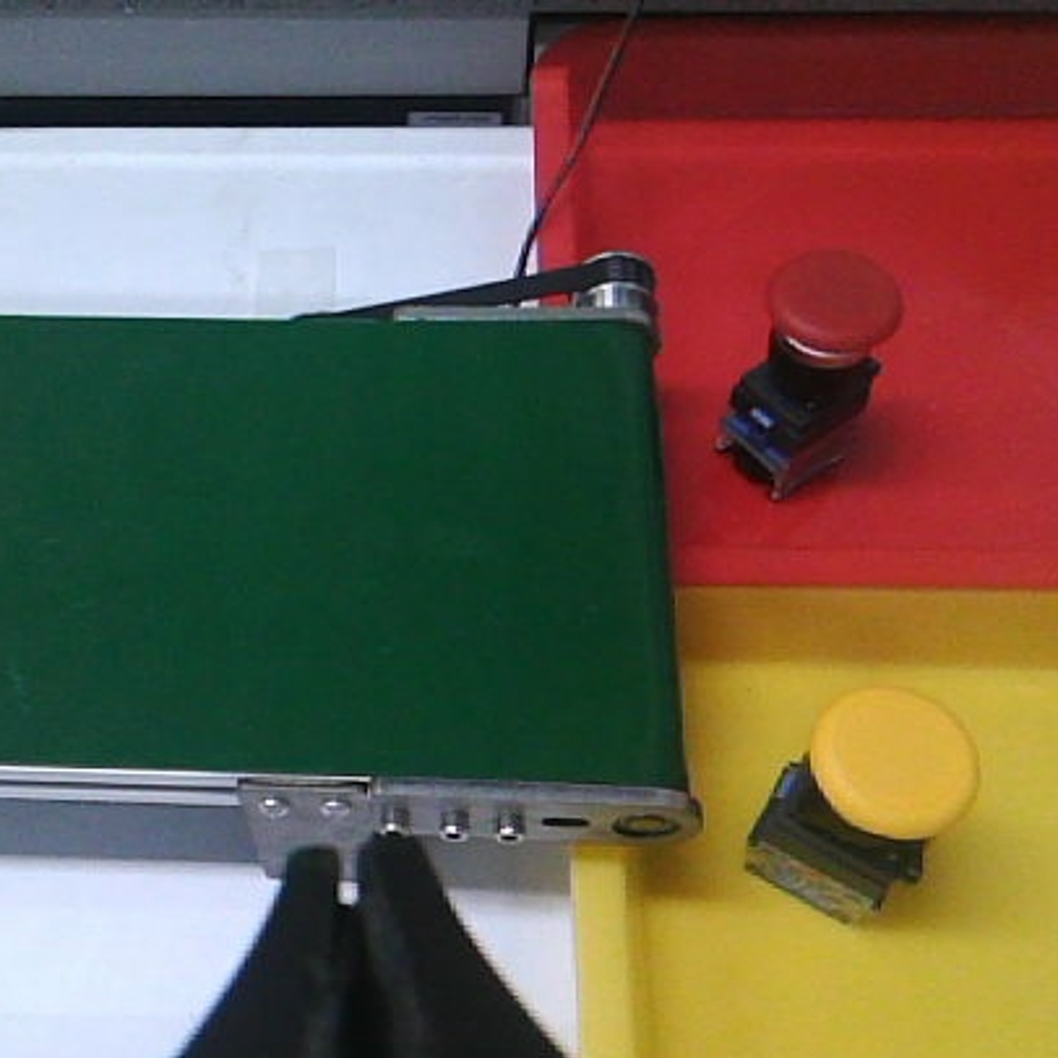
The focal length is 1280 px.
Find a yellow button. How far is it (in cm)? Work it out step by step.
Pixel: (892, 757)
Endpoints: (811, 763), (975, 763)
Size in pixels = 975 - 811 = 164 px
True size ≈ 3.7 cm
Depth = focal length × true size / size in pixels = 1280 × 3.7 / 164 = 28.9 cm
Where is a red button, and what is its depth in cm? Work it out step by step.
Pixel: (835, 300)
Endpoints: (767, 302), (900, 302)
Size in pixels = 900 - 767 = 133 px
True size ≈ 3.6 cm
Depth = focal length × true size / size in pixels = 1280 × 3.6 / 133 = 34.6 cm
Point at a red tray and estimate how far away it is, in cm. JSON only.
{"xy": [996, 157], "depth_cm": 50.3}
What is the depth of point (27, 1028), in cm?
36.0
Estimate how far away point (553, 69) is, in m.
0.498
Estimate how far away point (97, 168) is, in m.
0.532
